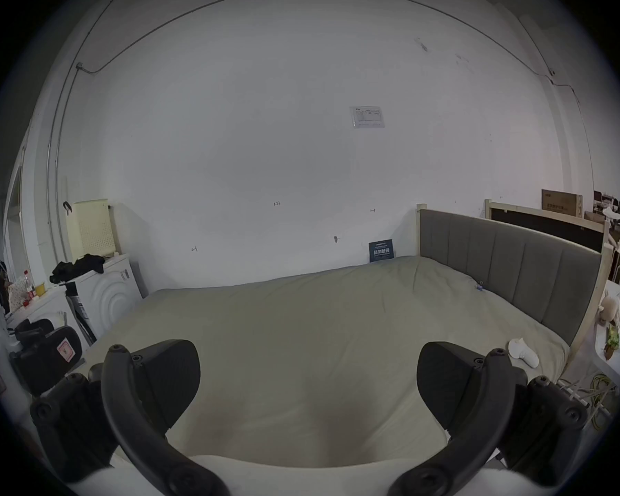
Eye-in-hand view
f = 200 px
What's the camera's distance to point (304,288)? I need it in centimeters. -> 103.3 centimeters.
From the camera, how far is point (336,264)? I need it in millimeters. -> 1308 millimeters.
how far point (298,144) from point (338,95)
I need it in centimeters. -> 45.3 centimeters.
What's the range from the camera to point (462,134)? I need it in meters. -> 1.108 meters.
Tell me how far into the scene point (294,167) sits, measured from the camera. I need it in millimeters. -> 1139 millimeters.
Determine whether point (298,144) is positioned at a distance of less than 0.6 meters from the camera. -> No.
